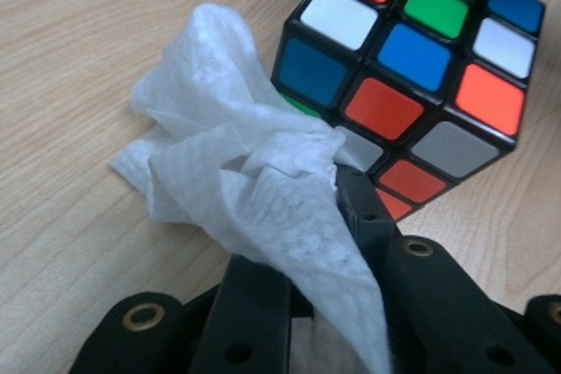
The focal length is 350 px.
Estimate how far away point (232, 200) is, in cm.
7.1
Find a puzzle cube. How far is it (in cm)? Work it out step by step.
Position in the image: (403, 64)
Opposite edges: (296, 105), (523, 105)
Span in pixels = 523 - 296 = 227 px
Actual span ≈ 4.9 cm
Depth = focal length * actual span / span in pixels = 350 * 4.9 / 227 = 7.6 cm
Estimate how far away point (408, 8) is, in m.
0.079
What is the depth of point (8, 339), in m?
0.085
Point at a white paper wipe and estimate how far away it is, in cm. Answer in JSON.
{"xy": [251, 195], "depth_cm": 7.1}
